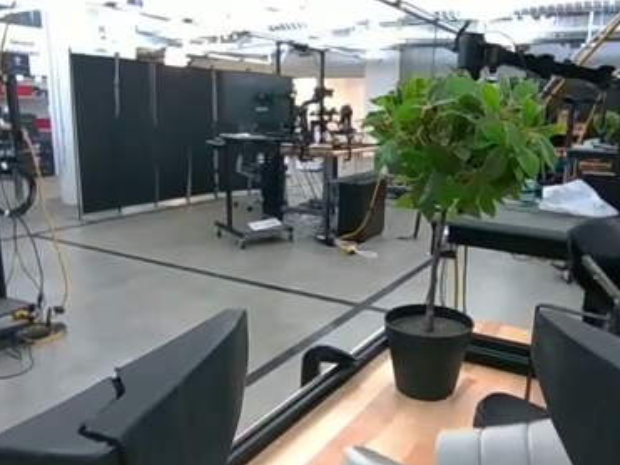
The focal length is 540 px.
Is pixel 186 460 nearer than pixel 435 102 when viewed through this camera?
Yes

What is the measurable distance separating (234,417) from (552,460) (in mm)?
238

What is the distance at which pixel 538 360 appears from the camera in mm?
102

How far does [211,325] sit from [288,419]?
602mm

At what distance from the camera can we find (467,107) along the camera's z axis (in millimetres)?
593

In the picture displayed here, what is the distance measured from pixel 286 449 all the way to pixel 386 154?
14.22 inches

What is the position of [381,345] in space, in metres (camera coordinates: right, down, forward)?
(0.114, 0.178, 0.845)

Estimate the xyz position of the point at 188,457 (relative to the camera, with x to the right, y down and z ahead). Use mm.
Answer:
(-17, 31, 76)

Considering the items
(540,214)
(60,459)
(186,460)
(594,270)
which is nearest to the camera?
(60,459)

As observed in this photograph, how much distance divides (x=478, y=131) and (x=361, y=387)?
1.265ft

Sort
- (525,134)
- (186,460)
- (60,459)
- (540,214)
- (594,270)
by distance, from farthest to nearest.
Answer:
(540,214)
(525,134)
(594,270)
(186,460)
(60,459)

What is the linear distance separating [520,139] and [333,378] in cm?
40.2

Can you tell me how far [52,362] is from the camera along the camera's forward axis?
313.5 cm

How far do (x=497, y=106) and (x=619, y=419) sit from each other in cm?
55.4

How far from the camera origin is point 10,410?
2654mm

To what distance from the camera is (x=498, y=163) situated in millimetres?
572

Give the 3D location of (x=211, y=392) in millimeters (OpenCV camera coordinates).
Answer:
(-15, 25, 84)

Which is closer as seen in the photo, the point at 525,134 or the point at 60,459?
the point at 60,459

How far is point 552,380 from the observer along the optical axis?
95 millimetres

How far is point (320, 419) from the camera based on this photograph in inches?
26.73

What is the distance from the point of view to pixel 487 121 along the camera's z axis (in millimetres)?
572

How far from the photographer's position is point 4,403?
2725 millimetres
